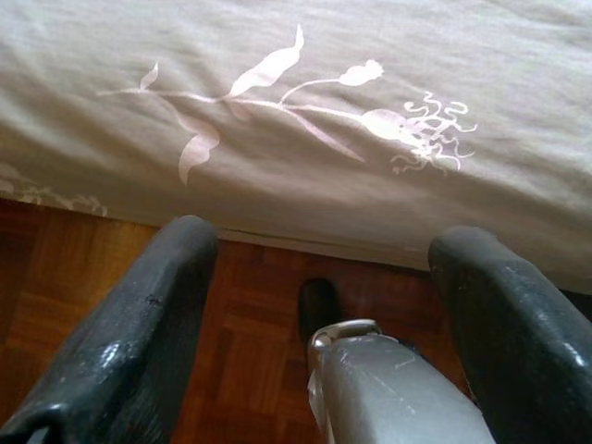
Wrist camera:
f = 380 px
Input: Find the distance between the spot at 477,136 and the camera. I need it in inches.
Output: It's about 9.7 inches away.
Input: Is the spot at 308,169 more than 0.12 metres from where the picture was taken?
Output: Yep.
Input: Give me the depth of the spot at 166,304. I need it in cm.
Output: Depth: 6.5 centimetres.
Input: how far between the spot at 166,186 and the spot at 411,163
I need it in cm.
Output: Best guess: 18.8 centimetres.
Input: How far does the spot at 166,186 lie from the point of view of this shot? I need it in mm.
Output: Looks like 295 millimetres.
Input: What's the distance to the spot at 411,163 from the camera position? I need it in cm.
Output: That's 25.3 centimetres.
